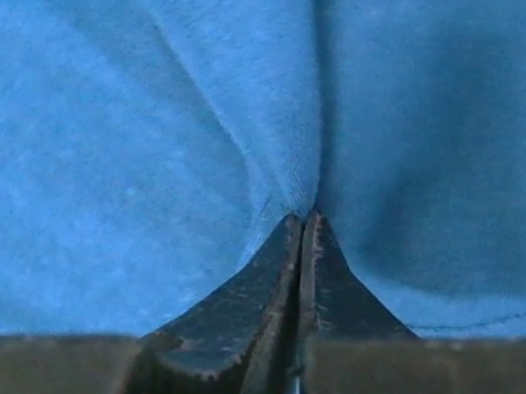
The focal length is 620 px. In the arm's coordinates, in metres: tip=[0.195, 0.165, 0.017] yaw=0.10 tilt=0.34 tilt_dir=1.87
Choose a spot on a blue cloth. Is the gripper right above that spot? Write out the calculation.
Blue cloth: pixel (129, 49)
Where the gripper would land: (308, 213)
Error right in the picture: about -0.040 m
Error up in the picture: about 0.042 m
Picture right, in the arm's axes = (cos(yaw), sin(yaw)) = (cos(0.10), sin(0.10)) = (0.995, 0.100)
Picture up, in the arm's axes = (-sin(yaw), cos(yaw)) = (-0.100, 0.995)
Move = error right * picture right + error up * picture up = -0.040 * (0.995, 0.100) + 0.042 * (-0.100, 0.995) = (-0.044, 0.038) m
New position = tip + move = (0.195, 0.165) + (-0.044, 0.038) = (0.151, 0.203) m
Distance to move = sqrt((-0.044)^2 + 0.038^2) = 0.058 m
Lined up (within 0.02 m)? 0.058 >= 0.02, so no
